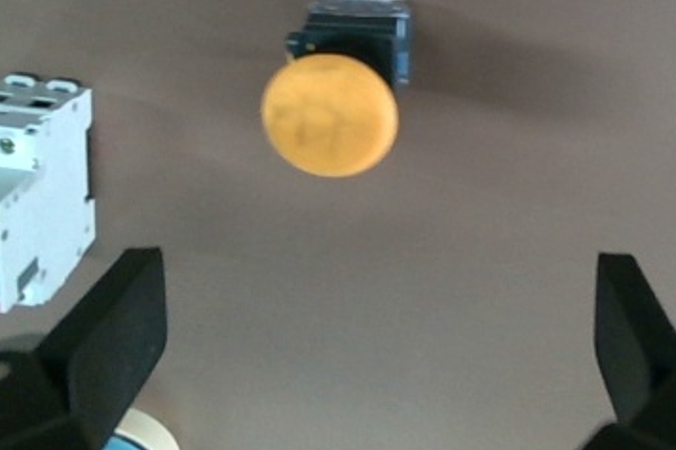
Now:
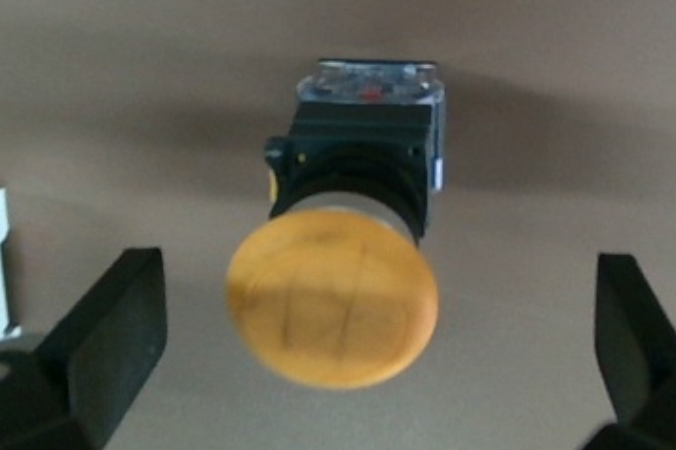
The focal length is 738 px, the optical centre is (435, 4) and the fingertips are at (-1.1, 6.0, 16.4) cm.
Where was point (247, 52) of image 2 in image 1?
out of view
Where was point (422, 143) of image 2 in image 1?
[392, 38]
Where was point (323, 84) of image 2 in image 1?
[326, 6]
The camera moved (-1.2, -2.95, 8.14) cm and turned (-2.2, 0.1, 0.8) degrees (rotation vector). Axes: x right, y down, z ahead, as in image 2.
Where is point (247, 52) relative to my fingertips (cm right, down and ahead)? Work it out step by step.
Same point in image 1: out of view, so can't triangulate
Depth by eye ≈ 19.9 cm
Right of the camera = (x - centre x) × depth / focal length = (247 - 435) × 19.9 / 738 = -5.1 cm
Down from the camera = (y - centre y) × depth / focal length = (52 - 4) × 19.9 / 738 = 1.3 cm
Offset = (right, down, depth) - fingertips = (-5.1, 1.3, 19.9) - (-1.1, 6.0, 16.4) = (-4.0, -4.7, 3.5) cm
Would the fingertips close on that exact spot? no
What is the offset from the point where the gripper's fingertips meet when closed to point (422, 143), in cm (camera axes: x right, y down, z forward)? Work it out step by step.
Same point in image 1: (392, 38)
Lens distortion: small
Without the rotation = (392, 38) rotated by (2.2, -0.1, -0.8) degrees = (391, 10)
Parallax in y = 10 - 143 = -133 px
Pixels from centre = 10 - 4 = 6 px
Depth = (focal length × move down - pixels from centre × move ahead) / parallax = (738 × (-2.95) - 6 × 8.14) / (-133) = (-2177.1 - 48.84) / (-133) = -2225.94 / (-133) = 16.7 cm
Right of the camera = (x - centre x) × depth / focal length = (422 - 435) × 16.7 / 738 = -0.3 cm
Down from the camera = (y - centre y) × depth / focal length = (143 - 4) × 16.7 / 738 = 3.1 cm
Offset = (right, down, depth) - fingertips = (-0.3, 3.1, 16.7) - (-1.1, 6.0, 16.4) = (0.8, -2.9, 0.3) cm
Would the fingertips close on that exact spot? no
